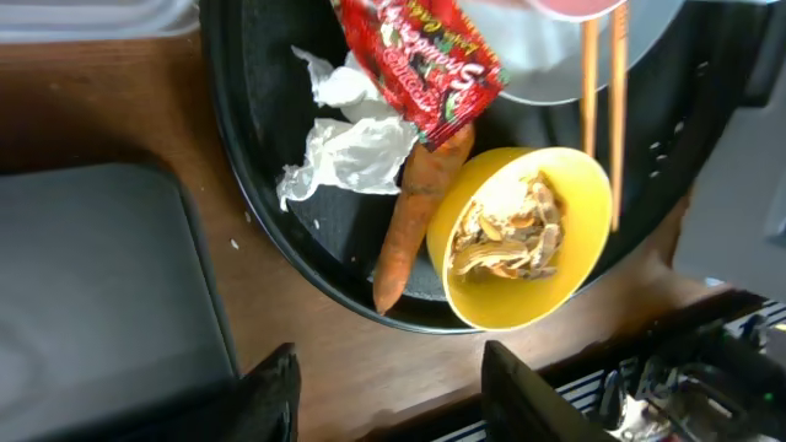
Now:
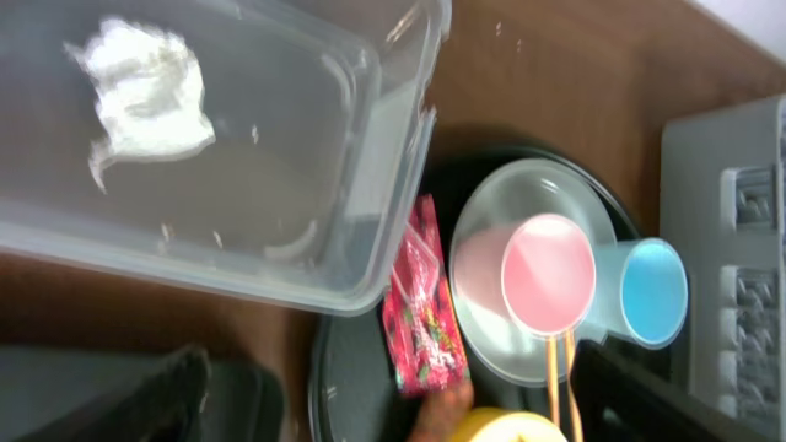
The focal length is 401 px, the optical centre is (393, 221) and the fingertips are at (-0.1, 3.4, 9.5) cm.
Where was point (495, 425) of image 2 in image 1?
[511, 166]
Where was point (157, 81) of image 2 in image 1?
out of view
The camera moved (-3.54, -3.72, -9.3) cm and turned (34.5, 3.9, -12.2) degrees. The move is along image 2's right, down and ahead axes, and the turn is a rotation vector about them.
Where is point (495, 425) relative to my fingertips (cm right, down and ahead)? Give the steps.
Match in image 1: (511, 166)
Lens distortion: small, but the parallax is too slight for a reliable depth
Depth ≈ 28.8 cm
Right of the camera ≈ 7.4 cm
Down from the camera ≈ 14.8 cm
From the fingertips = (right, down, depth) - fingertips = (7.4, 14.8, 28.8) - (-0.1, 3.4, 9.5) = (7.5, 11.4, 19.3) cm
Would the fingertips close on that exact spot? no
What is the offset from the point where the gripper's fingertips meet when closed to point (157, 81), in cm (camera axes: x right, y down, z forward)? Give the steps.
Match in image 1: out of view, so can't triangulate
Depth ≈ 22.3 cm
Right of the camera ≈ -13.3 cm
Down from the camera ≈ -7.9 cm
From the fingertips = (right, down, depth) - fingertips = (-13.3, -7.9, 22.3) - (-0.1, 3.4, 9.5) = (-13.2, -11.3, 12.8) cm
Would the fingertips close on that exact spot? no
